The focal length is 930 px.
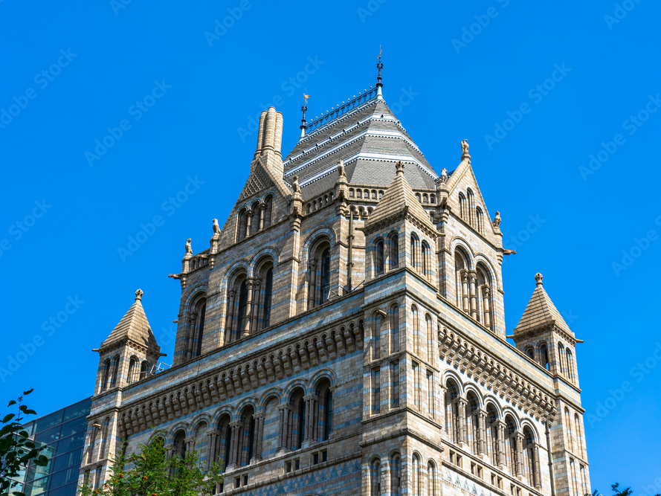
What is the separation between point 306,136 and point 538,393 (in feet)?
78.2

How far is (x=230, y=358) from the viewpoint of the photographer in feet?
145

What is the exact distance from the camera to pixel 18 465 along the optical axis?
71.8ft

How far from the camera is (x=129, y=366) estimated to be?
49.9 metres

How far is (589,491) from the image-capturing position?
4497 cm

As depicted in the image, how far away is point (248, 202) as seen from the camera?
5169 centimetres

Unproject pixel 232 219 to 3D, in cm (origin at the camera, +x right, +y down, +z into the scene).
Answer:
(-549, -158, 5177)

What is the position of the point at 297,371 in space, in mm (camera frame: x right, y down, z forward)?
(-1466, 5529, 41459)

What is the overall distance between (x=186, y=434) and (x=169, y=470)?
186cm

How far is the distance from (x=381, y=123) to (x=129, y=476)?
2663 cm

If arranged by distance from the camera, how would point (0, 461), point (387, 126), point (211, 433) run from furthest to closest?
point (387, 126) > point (211, 433) > point (0, 461)

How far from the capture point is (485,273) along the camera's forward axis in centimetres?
4844

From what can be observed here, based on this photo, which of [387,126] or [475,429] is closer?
[475,429]

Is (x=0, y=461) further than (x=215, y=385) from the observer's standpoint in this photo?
No

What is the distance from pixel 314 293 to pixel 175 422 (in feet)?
30.9

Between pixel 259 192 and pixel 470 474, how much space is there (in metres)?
20.7

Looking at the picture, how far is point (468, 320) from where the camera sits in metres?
41.7

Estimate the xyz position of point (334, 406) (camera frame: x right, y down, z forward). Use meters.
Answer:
(0.16, 6.69, 39.10)

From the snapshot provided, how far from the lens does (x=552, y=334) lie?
48.4m

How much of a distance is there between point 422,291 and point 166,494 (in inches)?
527

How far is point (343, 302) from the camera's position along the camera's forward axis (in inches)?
1609

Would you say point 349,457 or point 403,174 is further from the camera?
point 403,174

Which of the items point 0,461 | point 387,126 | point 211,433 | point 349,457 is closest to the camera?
point 0,461
